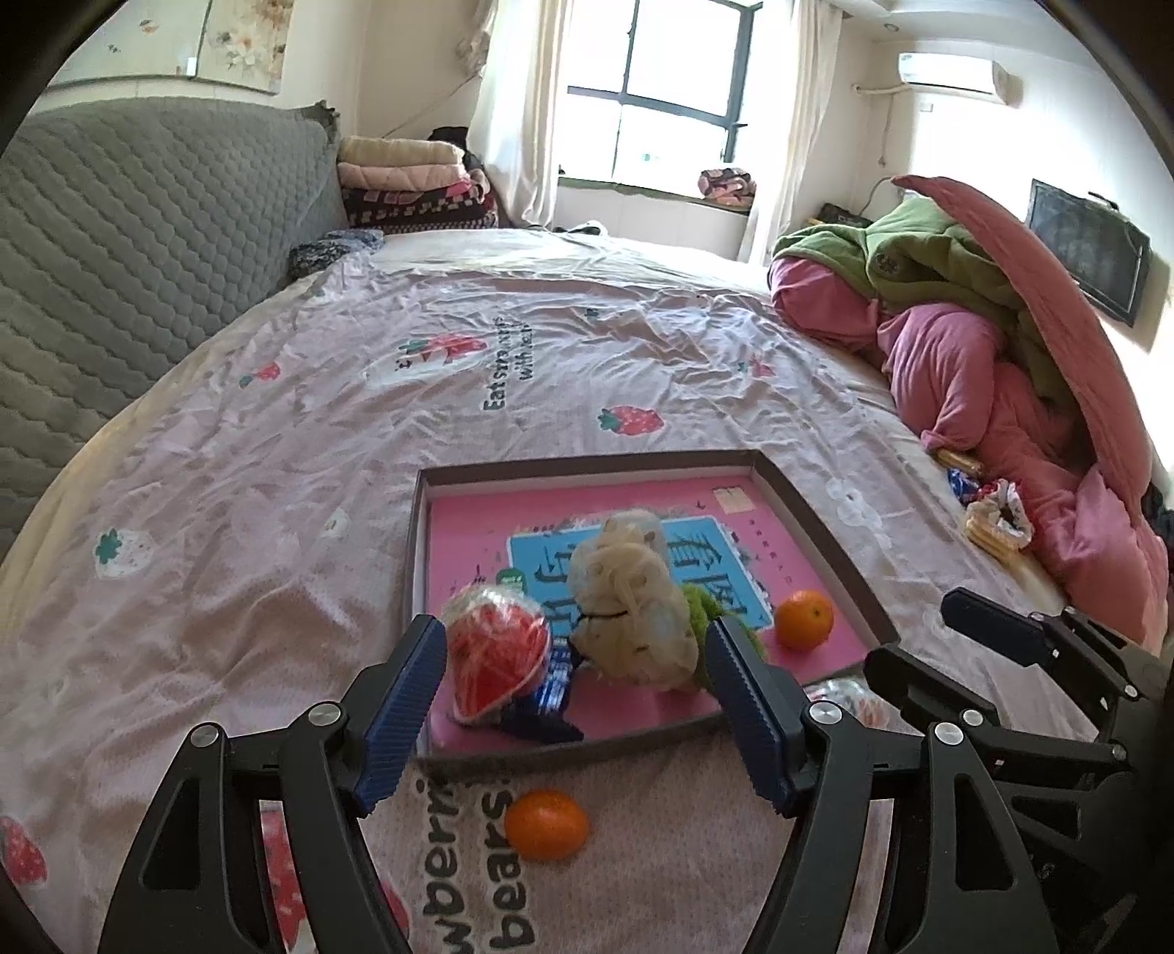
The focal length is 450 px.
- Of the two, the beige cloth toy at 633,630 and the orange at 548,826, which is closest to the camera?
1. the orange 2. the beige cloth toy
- 1. the orange
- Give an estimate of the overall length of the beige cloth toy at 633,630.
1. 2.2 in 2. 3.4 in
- 2. 3.4 in
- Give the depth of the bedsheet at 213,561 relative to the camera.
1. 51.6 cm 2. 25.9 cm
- 2. 25.9 cm
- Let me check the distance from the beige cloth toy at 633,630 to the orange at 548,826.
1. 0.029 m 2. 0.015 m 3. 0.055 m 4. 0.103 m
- 4. 0.103 m
